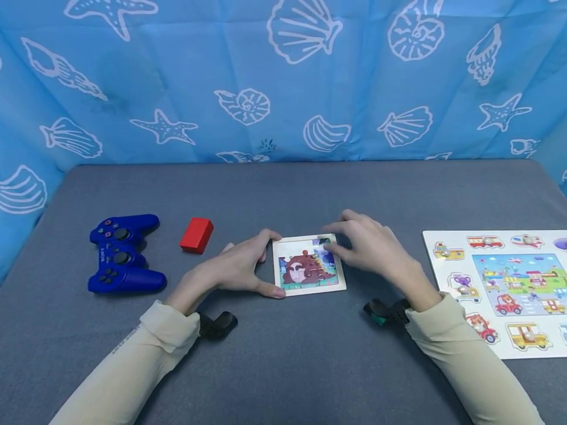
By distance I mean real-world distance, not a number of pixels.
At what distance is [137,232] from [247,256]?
0.197 m

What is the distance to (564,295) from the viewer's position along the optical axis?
0.391 meters

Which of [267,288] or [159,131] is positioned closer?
[267,288]

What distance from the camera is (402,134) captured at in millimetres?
518

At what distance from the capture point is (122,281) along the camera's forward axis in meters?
0.429

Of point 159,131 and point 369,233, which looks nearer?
point 369,233

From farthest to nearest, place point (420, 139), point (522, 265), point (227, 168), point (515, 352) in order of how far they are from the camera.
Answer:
point (227, 168), point (420, 139), point (522, 265), point (515, 352)

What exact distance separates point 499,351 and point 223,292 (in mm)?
407

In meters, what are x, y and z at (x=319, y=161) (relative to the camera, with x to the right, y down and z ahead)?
(0.078, -0.123, 0.602)

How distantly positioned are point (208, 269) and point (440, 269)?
0.358m

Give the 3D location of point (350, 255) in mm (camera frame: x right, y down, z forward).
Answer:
(95, 68, 386)

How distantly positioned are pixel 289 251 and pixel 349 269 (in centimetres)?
10.5

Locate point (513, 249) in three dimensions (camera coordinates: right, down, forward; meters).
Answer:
(0.395, 0.070, 0.441)

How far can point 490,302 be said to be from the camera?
397 mm

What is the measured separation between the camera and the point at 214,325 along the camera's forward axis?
382mm

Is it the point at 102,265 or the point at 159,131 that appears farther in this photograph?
the point at 159,131

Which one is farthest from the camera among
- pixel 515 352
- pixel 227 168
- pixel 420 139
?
pixel 227 168

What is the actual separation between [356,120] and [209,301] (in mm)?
417

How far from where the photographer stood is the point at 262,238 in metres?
0.447

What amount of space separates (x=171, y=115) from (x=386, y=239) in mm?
422

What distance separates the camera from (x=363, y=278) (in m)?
0.433

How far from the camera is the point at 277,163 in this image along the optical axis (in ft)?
2.014

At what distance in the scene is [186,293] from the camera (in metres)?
0.350
